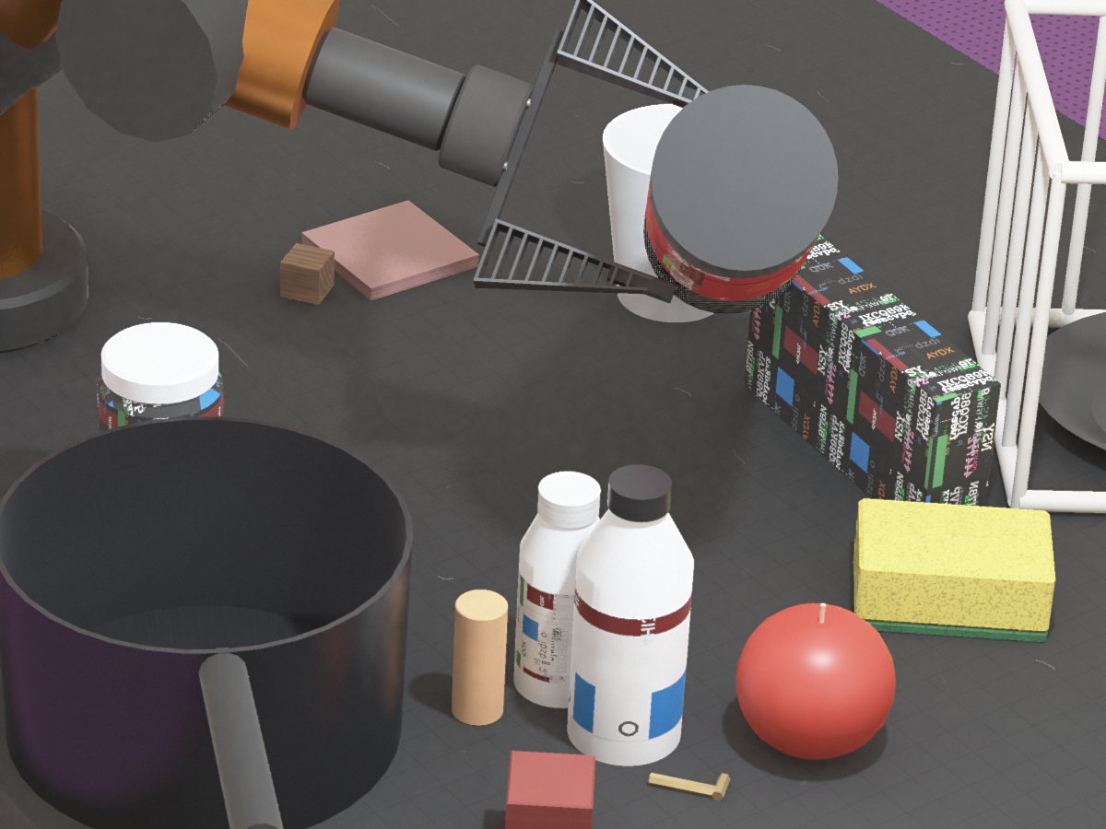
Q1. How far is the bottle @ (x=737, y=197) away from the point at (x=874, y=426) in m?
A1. 0.29m.

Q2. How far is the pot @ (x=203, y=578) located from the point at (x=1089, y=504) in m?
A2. 0.48m.

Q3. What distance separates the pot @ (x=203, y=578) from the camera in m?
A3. 1.99m.

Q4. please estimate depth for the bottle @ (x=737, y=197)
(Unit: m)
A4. 1.84m.

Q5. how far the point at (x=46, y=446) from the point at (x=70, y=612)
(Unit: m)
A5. 0.19m.

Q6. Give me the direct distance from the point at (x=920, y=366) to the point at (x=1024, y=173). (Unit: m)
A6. 0.13m.

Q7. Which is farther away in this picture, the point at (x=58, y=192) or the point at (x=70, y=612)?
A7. The point at (x=58, y=192).

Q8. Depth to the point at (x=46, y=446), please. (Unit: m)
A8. 2.12m.

